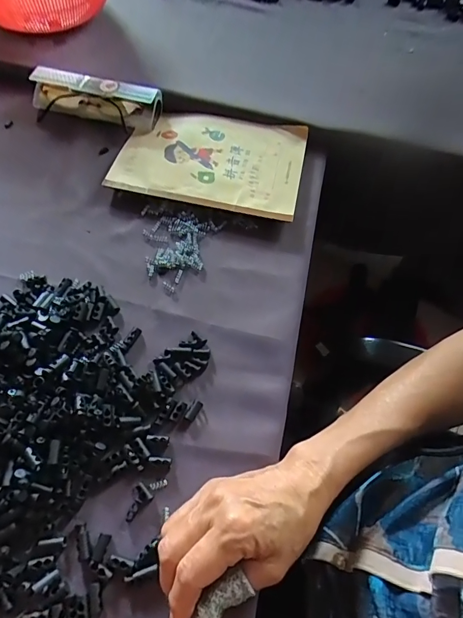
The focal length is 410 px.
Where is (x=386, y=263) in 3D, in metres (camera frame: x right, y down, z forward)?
(0.296, -0.086, 0.776)

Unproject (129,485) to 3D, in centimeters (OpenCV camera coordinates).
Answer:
(-8.0, 13.9, 31.9)

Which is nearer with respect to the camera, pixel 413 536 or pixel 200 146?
pixel 413 536

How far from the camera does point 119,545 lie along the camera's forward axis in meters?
0.301

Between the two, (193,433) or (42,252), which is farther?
(42,252)

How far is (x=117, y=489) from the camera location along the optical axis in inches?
12.57

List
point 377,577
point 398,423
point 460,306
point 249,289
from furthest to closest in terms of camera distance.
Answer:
point 460,306, point 249,289, point 398,423, point 377,577

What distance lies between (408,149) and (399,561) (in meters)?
0.418

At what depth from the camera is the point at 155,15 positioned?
0.650 m

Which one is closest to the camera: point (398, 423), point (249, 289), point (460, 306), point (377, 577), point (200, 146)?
point (377, 577)

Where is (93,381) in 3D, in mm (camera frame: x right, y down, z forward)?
(-118, 61, 347)

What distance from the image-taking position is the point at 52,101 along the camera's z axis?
499 mm

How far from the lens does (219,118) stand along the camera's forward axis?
502 mm

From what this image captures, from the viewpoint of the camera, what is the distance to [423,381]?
334mm

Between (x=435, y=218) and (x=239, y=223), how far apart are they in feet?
0.963

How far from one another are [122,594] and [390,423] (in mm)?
233

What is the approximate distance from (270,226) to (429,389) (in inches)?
8.77

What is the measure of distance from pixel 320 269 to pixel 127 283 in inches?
19.99

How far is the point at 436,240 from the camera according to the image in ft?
1.920

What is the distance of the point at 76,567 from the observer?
0.962ft

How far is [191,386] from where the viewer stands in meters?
0.357

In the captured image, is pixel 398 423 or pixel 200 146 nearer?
pixel 398 423

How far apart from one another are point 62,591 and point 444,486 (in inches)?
11.28
